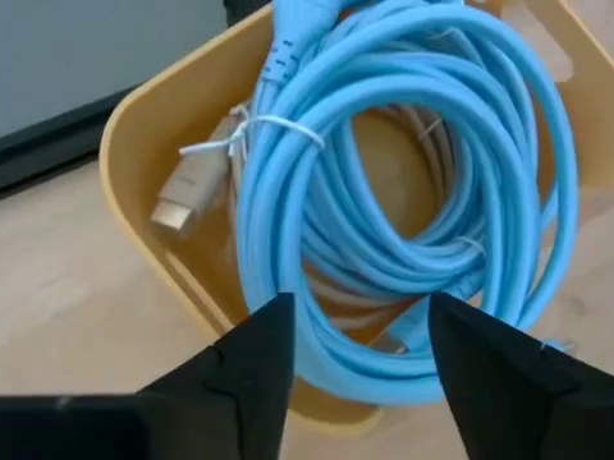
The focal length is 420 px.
How far is it from pixel x=605, y=123 over to pixel x=603, y=377 in inches? Answer: Close to 6.7 inches.
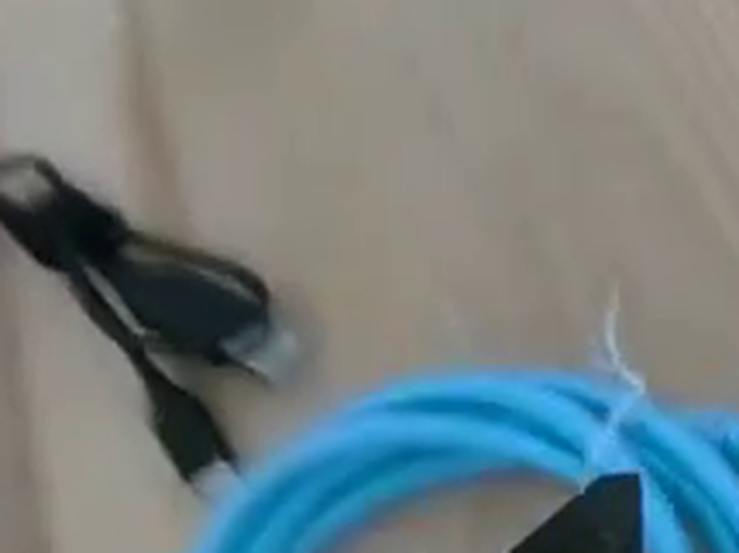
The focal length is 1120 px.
How far is it from pixel x=163, y=451 over to pixel x=156, y=276 in inches? Answer: Close to 1.6 inches.
